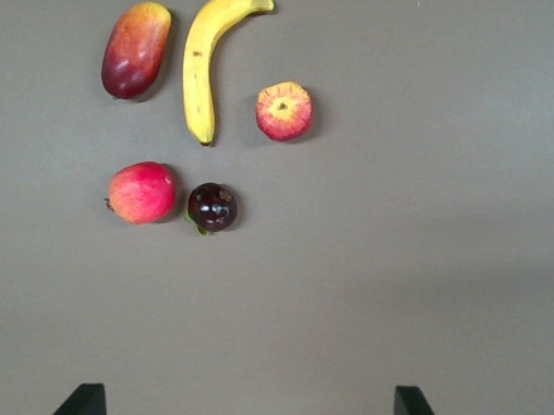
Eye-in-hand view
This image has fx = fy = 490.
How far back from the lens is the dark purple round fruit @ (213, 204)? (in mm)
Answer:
Looks like 583 mm.
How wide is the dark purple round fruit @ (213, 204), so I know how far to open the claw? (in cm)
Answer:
Somewhere near 5.9 cm.
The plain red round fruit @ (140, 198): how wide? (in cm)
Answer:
Probably around 7.8 cm.
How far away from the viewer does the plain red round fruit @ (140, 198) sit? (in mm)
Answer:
Roughly 576 mm from the viewpoint.
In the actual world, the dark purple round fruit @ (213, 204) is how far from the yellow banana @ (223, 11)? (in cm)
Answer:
Straight line: 23.0 cm.
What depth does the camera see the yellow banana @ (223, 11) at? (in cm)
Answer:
Approximately 58.0 cm.
